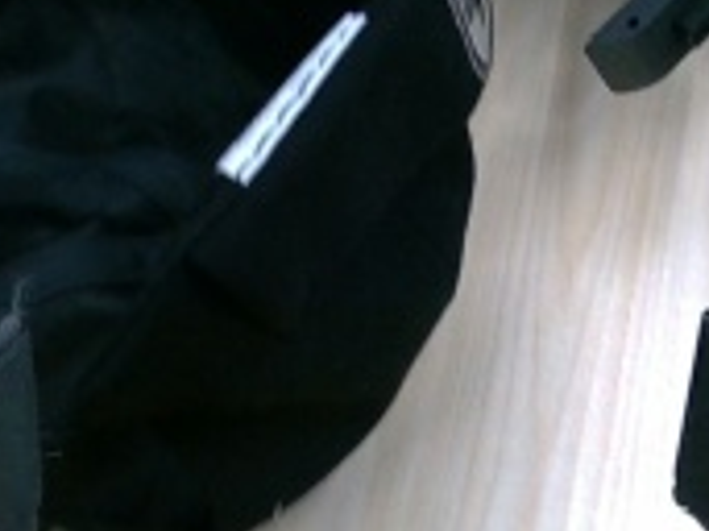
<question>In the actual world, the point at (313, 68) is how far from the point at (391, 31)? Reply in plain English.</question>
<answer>It comes to 0.5 inches.</answer>
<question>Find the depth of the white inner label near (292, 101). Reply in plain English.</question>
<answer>Looks like 5.3 inches.</answer>
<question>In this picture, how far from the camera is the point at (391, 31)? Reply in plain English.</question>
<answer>Roughly 5.5 inches.</answer>
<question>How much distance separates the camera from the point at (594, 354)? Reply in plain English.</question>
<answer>9.3 inches or so.</answer>
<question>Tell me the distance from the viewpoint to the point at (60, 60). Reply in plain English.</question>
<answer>Around 10.5 inches.</answer>
